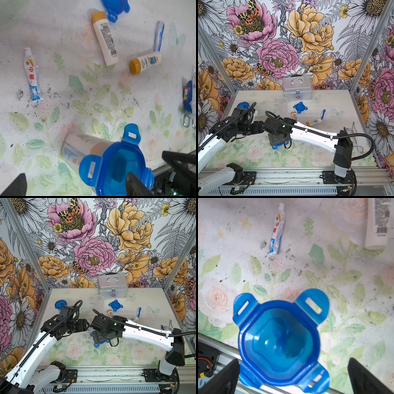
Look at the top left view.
[request] What distance is the orange-capped bottle at [105, 38] from the robot's fingertips (inches)?
[reply] My estimate: 12.3 in.
[request] Sideways adjustment for the white-blue tube at [33, 75] (inches)?
[reply] Best guess: 3.3 in left.
[request] Give the along-axis distance from the fingertip plane to the white-blue tube at [33, 75]. (Unit: inches)
[reply] Looks like 7.4 in.
